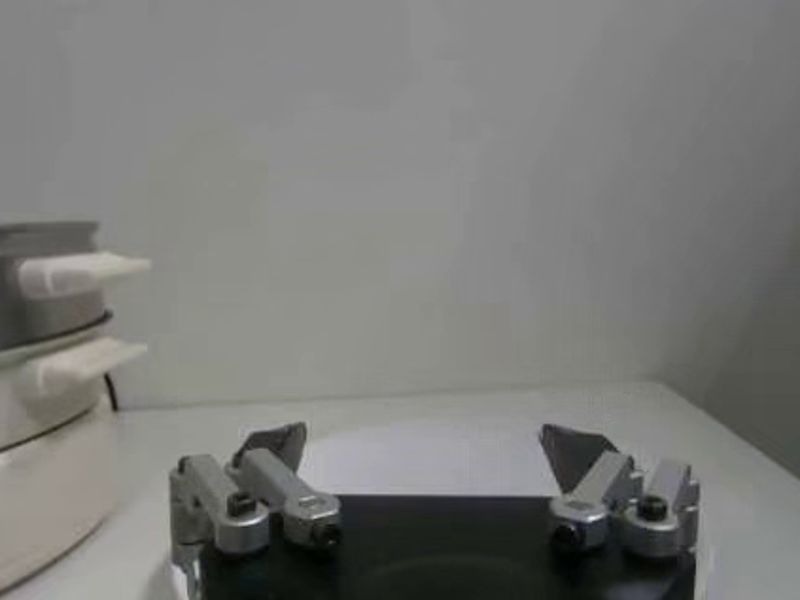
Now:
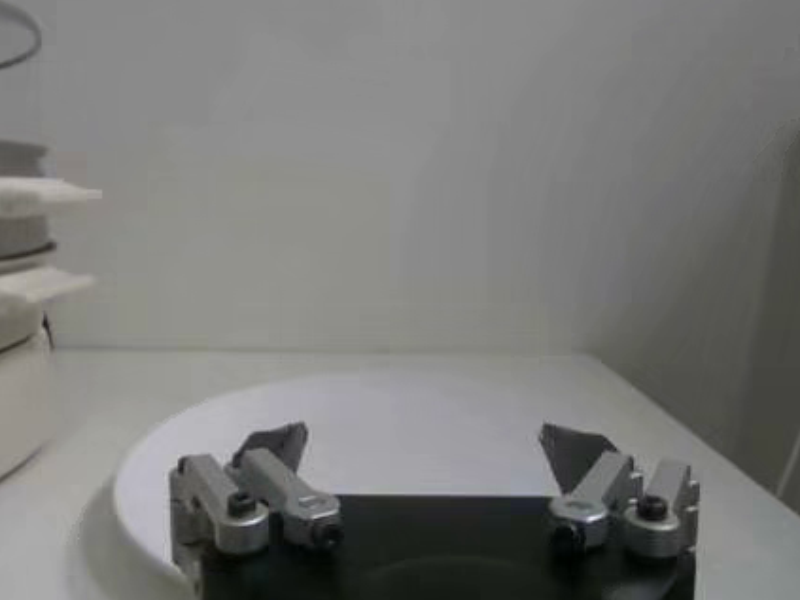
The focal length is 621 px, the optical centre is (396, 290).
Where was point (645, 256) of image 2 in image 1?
[710, 275]
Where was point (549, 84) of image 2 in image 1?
[590, 108]
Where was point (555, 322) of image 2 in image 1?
[618, 351]
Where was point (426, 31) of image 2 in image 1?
[459, 69]
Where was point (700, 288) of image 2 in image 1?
[774, 304]
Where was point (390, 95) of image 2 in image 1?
[429, 136]
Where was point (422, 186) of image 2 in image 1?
[468, 223]
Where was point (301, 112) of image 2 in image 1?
[342, 161]
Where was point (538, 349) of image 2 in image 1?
[603, 380]
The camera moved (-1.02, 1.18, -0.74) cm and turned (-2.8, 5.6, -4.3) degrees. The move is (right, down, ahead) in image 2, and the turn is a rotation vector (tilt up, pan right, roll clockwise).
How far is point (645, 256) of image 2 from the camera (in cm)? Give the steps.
Same point in image 1: (710, 275)
Lens distortion: small
Corrected for the turn = (710, 275) rotated by (2.8, -5.6, 4.3) degrees = (639, 266)
Parallax in y = 266 − 256 = 10 px
Pixels from centre = 266 − 290 = -24 px
Depth = (focal length × move down − pixels from centre × move ahead) / parallax = (621 × 1.18 − (-24) × (-0.74)) / 10 = (732.78 − 17.76) / 10 = 715.02 / 10 = 71.5 cm
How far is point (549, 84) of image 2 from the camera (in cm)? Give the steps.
Same point in image 1: (590, 108)
Lens distortion: small
Corrected for the turn = (590, 108) rotated by (2.8, -5.6, 4.3) degrees = (541, 93)
Parallax in y = 93 − 84 = 9 px, too small to triangulate
Depth by eye ≈ 68.3 cm
